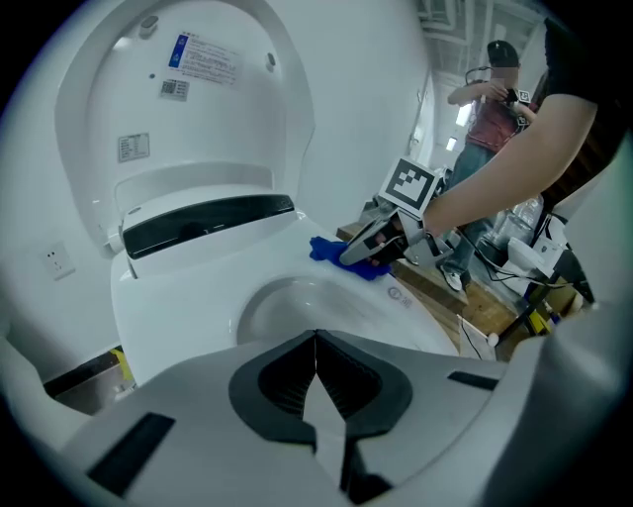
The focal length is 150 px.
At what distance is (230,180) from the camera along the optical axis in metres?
0.27

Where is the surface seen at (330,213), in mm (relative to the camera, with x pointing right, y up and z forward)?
(93, 257, 919)

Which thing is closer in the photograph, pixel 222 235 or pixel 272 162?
pixel 222 235

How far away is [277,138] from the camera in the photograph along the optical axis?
0.30 metres

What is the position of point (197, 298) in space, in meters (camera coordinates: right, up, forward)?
(-0.140, -0.052, 0.147)

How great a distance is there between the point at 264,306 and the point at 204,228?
15.0 cm

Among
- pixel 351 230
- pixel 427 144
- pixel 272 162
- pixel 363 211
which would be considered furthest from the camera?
pixel 427 144

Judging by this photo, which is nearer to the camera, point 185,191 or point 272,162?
point 185,191

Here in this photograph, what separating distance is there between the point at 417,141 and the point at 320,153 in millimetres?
2143

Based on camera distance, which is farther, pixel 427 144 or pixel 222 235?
pixel 427 144

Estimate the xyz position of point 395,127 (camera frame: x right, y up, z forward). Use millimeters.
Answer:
(697, 1122, 996)

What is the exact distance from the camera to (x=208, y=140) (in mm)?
191

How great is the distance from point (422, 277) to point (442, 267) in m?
0.28

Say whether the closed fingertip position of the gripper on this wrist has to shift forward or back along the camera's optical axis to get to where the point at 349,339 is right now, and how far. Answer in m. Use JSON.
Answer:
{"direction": "back", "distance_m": 0.021}

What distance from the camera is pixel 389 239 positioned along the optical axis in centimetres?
21.3

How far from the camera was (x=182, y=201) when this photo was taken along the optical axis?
175 mm

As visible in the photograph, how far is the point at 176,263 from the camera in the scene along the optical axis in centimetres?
14.7

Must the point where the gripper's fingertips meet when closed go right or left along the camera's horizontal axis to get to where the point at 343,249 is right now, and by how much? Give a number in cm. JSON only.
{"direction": "right", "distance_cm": 4.2}

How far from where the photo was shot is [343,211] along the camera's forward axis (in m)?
1.04

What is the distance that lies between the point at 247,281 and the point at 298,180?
10.89 inches

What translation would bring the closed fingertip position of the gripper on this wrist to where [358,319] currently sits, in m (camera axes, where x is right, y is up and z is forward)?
(0.080, -0.081, 0.179)

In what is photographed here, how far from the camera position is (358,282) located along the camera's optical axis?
0.892 ft

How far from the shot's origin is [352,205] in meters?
1.10

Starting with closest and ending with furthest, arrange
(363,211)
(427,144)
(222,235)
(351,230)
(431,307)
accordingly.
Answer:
1. (222,235)
2. (431,307)
3. (351,230)
4. (363,211)
5. (427,144)

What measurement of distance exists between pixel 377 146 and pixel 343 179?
47.4cm

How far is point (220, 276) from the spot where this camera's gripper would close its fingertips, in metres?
0.16

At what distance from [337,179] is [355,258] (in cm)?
69.3
